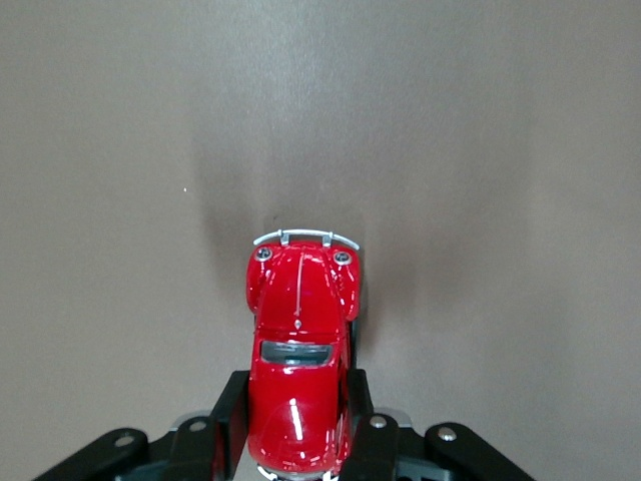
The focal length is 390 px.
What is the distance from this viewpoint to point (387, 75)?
5.95 inches

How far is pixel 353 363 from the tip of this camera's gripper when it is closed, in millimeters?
26

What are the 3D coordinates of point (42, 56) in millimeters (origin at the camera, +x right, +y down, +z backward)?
(-116, -78, -159)

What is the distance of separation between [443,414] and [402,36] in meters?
0.16

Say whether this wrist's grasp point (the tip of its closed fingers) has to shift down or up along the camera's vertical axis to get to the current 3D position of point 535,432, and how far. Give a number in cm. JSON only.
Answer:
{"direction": "down", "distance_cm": 2.1}

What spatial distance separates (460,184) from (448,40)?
0.181ft

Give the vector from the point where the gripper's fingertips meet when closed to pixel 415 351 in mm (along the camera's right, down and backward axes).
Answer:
(50, -16, -4)

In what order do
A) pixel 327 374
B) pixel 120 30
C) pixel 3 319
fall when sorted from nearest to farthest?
pixel 327 374
pixel 120 30
pixel 3 319

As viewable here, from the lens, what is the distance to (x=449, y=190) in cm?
15.7

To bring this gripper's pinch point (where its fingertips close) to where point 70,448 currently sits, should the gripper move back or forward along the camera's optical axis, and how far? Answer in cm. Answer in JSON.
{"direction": "forward", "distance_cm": 2.4}

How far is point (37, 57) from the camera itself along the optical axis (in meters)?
0.16

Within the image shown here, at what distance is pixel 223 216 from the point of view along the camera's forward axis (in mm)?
165

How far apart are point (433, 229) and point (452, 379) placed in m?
0.07

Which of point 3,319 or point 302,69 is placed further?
point 3,319

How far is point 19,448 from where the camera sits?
0.19 m

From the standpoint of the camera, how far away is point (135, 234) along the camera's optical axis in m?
0.17

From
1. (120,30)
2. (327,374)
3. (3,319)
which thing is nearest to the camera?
(327,374)

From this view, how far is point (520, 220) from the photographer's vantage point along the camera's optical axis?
6.17 inches

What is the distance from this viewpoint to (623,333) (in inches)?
6.35

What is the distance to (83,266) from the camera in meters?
0.17

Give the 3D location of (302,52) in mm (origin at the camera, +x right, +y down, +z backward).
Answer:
(-8, -75, -152)

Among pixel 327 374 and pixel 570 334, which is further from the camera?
pixel 570 334

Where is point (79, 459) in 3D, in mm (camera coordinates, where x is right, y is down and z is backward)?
(-64, 56, -101)

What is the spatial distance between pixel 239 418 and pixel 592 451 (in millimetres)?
155

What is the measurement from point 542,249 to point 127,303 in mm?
180

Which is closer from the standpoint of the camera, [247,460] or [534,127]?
[534,127]
